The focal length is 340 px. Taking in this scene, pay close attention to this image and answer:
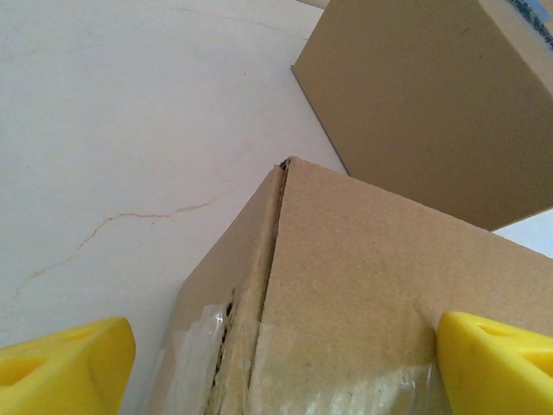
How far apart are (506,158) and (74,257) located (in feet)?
0.862

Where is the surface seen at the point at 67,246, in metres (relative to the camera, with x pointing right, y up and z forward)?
(-0.116, -0.022, 0.186)

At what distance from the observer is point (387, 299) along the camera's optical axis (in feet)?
0.307

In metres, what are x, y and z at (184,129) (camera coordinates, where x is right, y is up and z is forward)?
(-0.066, 0.056, 0.243)

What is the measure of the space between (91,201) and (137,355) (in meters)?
0.093

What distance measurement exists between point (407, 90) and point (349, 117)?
0.065 metres

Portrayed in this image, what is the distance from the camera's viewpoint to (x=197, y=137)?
9.65 inches

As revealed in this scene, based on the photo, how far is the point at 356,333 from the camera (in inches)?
3.35

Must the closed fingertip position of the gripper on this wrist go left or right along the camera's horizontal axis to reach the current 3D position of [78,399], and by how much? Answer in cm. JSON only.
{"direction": "left", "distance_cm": 4.4}

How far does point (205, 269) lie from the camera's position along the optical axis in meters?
0.145

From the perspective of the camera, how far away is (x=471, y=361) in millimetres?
77

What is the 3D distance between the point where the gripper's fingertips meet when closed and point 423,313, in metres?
0.041

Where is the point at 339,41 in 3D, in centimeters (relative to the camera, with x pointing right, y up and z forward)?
(5.5, 14.6, 29.7)

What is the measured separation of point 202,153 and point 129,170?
0.051 metres

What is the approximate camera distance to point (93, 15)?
0.818 ft

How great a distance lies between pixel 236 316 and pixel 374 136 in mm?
252

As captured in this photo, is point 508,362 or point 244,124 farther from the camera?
point 244,124

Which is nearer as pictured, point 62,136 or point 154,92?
point 62,136

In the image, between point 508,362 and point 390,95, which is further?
point 390,95

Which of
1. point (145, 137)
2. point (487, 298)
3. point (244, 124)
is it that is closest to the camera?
point (487, 298)

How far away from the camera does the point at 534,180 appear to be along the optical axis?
201mm

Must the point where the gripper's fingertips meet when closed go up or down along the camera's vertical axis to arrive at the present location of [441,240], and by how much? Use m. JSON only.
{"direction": "up", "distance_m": 0.024}

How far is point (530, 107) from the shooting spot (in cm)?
19.2

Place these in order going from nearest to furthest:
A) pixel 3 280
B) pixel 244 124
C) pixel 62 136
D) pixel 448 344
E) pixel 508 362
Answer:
pixel 508 362
pixel 448 344
pixel 3 280
pixel 62 136
pixel 244 124

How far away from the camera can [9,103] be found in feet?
0.663

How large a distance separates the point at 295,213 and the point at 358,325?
0.107 feet

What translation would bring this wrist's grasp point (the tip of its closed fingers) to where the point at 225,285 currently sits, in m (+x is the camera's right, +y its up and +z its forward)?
(-0.016, 0.013, 0.002)
